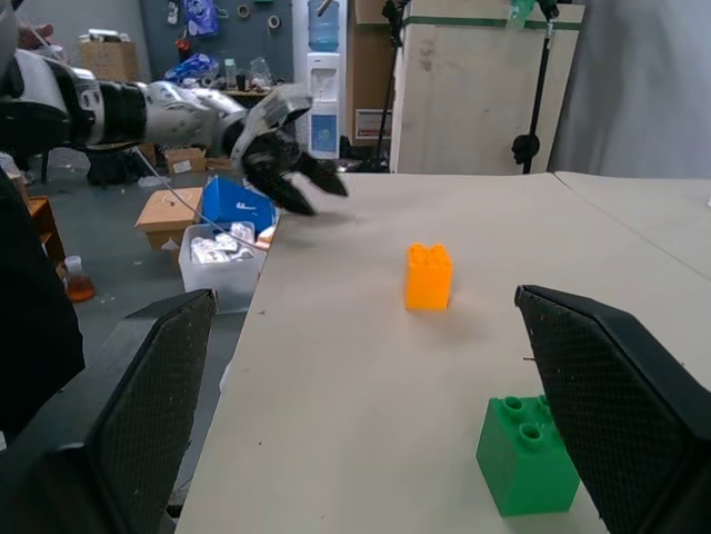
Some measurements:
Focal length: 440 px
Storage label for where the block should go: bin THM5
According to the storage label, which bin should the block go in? The block should go in bin THM5.
Which object lies further away from the lens, point (650, 365) or point (552, 31)? point (552, 31)
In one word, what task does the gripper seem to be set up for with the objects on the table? Grasping
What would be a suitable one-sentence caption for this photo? A gripper's view of two toy blocks on a pale tabletop, with a robot arm and a cluttered workshop behind.
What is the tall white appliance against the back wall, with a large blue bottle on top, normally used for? It is normally used for dispensing drinking water.
I need to know if the green cube at (527, 454) is closer than 42 cm to the camera. (Y/N) Y
